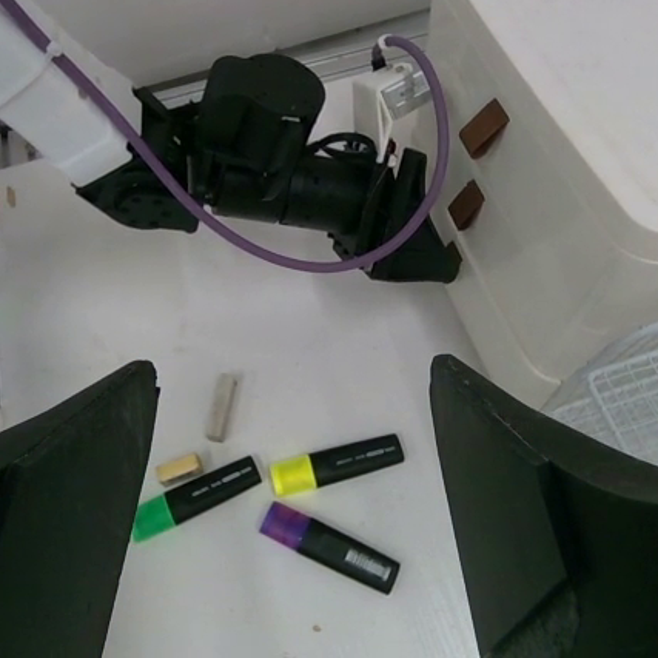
<question>In the camera's view, which direction should the gripper travel to get farther from the beige eraser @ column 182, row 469, left or right?</question>
<answer>right</answer>
<question>If a robot misplaced the yellow cap @ column 292, row 476 onto the green cap @ column 151, row 520's location, which direction in the image fixes it, right or left?</question>
<answer>right</answer>
<question>A curtain drawn across the picture starting from the right side would cover which first, the yellow cap @ column 292, row 476 or the beige eraser?</question>
<answer>the yellow cap</answer>
<question>Suppose the picture were reflected as in a mirror. Where would the gripper sit relative to the green cap @ column 151, row 520, right or left?</question>
<answer>left</answer>
